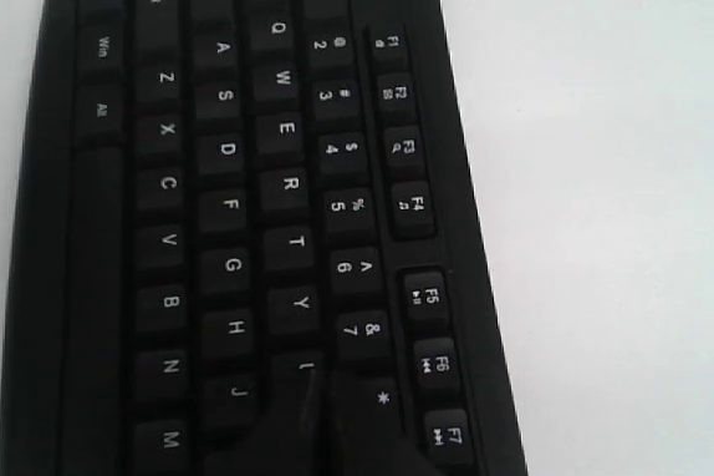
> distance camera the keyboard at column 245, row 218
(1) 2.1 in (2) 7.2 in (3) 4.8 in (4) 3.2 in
2
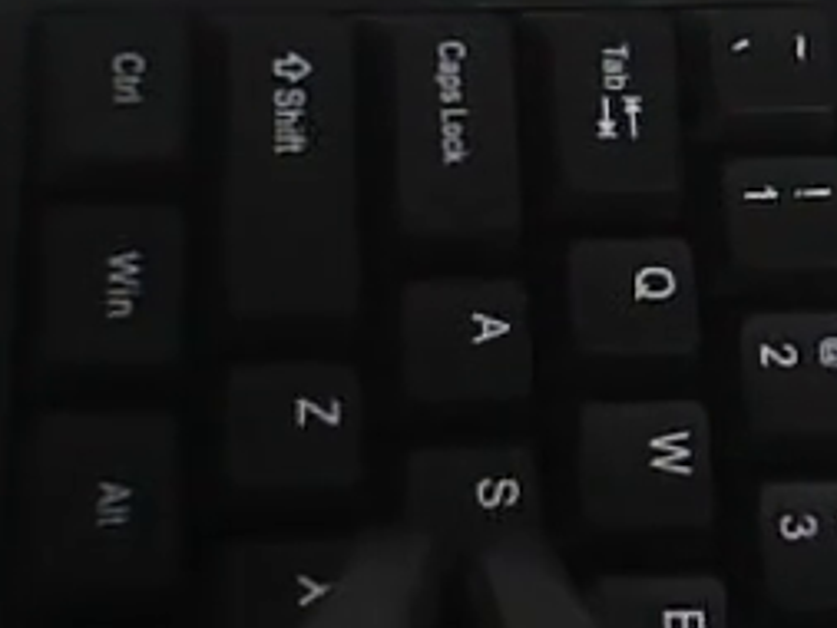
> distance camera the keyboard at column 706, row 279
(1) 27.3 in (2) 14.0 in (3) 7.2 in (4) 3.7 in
3
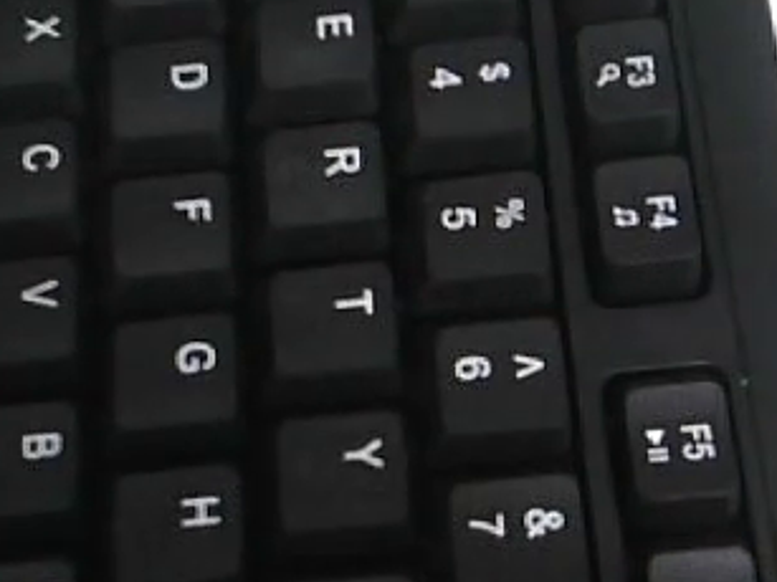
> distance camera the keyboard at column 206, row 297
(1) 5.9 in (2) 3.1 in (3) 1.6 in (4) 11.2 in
1
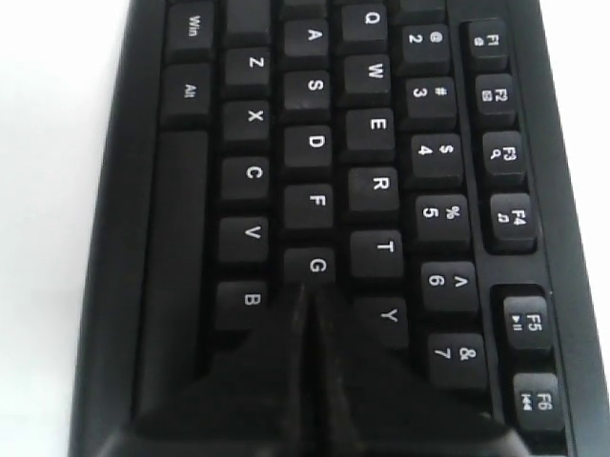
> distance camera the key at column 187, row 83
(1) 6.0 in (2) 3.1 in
1
